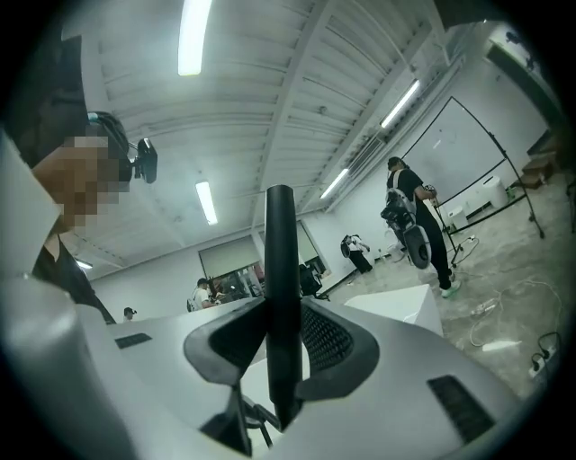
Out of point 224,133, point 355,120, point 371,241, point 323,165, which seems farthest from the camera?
point 371,241

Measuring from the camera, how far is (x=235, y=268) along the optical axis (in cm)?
343.6

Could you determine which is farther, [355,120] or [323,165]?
[323,165]

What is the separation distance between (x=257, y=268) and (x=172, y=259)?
2282mm

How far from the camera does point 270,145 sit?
1.719 metres

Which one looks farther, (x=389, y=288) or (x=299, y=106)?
(x=389, y=288)

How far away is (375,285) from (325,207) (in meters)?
3.351

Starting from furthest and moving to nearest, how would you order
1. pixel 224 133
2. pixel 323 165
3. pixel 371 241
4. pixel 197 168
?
pixel 371 241 > pixel 323 165 > pixel 197 168 > pixel 224 133

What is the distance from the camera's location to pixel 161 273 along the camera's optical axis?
2583mm

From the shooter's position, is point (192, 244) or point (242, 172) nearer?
point (242, 172)

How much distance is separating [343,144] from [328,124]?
0.708 metres

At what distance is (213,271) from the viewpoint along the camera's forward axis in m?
3.192

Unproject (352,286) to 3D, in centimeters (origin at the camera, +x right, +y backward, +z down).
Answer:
(169.5, -312.9, 137.2)

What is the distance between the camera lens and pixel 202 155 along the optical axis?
1475mm

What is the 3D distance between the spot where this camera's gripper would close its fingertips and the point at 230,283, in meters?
3.677

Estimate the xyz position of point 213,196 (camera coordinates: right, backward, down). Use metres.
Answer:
(-1.295, -2.239, -0.652)

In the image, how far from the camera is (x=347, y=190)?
3.950m

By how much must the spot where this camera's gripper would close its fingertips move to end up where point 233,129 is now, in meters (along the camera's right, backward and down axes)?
(-0.636, -1.275, -1.322)

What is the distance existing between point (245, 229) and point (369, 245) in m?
4.006

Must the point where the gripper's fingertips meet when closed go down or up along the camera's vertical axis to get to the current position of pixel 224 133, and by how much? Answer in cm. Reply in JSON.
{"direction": "up", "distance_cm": 127.0}

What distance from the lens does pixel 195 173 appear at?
1654 millimetres

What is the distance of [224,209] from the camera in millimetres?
2701

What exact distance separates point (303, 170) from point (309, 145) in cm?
62.2

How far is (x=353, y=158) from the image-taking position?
3.067 meters

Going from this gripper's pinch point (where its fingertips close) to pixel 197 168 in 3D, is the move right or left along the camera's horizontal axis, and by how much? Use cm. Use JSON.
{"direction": "left", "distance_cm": 122.0}

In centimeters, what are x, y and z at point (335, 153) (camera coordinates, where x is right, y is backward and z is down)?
(108.3, -263.3, -174.0)

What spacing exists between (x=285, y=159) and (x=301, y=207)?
2.142m
